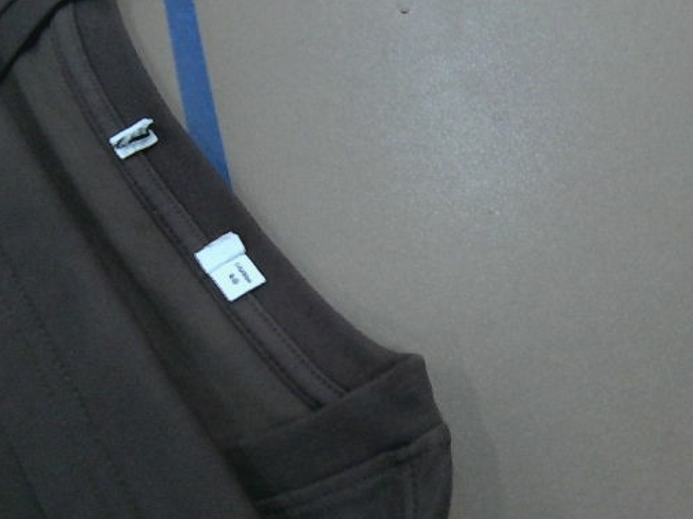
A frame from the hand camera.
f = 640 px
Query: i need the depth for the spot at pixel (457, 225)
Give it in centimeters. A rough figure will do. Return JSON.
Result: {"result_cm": 19}
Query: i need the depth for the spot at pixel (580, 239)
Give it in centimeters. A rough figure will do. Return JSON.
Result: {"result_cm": 19}
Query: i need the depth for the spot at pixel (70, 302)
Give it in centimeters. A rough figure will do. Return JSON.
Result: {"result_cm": 18}
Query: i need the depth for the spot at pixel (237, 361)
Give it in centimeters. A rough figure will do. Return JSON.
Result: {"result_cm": 18}
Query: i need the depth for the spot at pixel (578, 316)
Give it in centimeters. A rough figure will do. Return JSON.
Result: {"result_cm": 18}
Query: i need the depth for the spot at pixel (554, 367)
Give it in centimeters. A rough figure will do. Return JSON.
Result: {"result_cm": 17}
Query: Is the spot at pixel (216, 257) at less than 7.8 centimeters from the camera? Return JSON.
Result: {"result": false}
